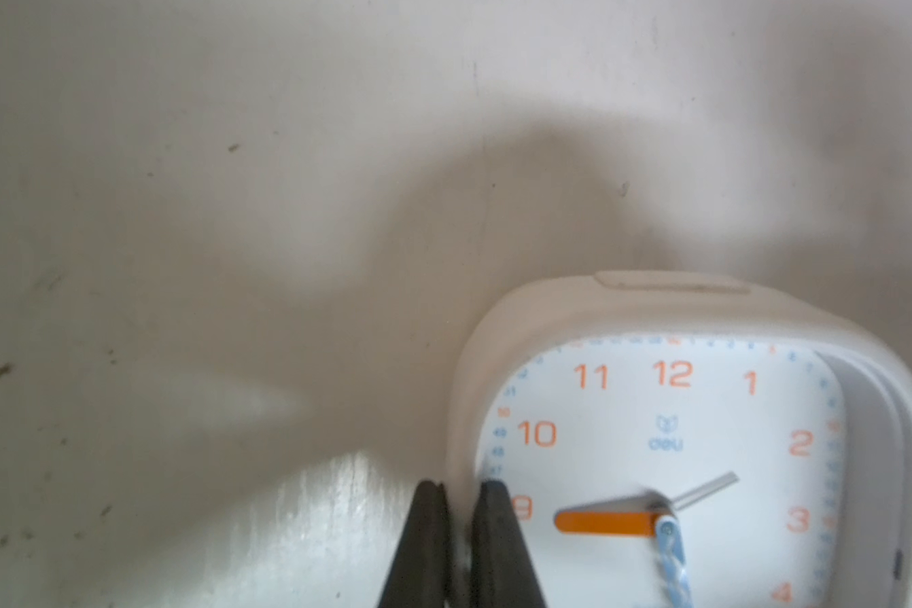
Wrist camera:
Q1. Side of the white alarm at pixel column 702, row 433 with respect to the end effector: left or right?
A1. Hmm, right.

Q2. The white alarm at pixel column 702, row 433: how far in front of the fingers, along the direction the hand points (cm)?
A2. Roughly 1.7 centimetres.

